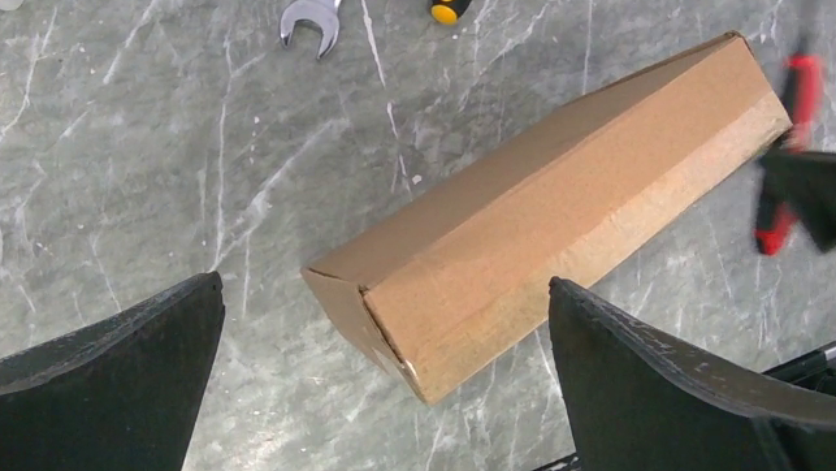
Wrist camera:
Query: Where would you grab the red-and-black utility knife at 774,207, its left or right side, to pull it in toward the middle of the image?
A: left
B: right
Result: A
Query: If the wrench at 313,9 were stacked directly on top of the red-and-black utility knife at 774,207, which way would the wrench at 313,9 have to shift sideways in the image: right or left?
A: right
B: left
Result: A
Query: To tap the wrench at 313,9 on the edge farthest from the gripper, which edge should the gripper aim for, left or right as seen by the camera?
A: right
B: left
Result: B
